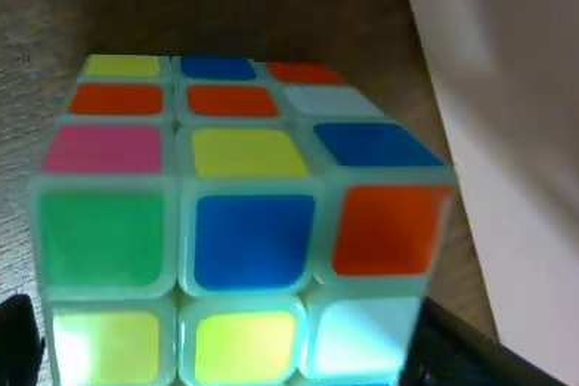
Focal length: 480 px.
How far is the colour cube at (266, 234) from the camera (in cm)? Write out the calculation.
Real size: about 5.6 cm
Edge pixels: (33, 234), (440, 234)
Size in pixels = 440 - 33 = 407 px
Distance from the camera = focal length * real size / size in pixels = 480 * 5.6 / 407 = 6.6 cm
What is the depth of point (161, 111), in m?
0.080
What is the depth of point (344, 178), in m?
0.063
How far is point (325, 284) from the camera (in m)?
0.070
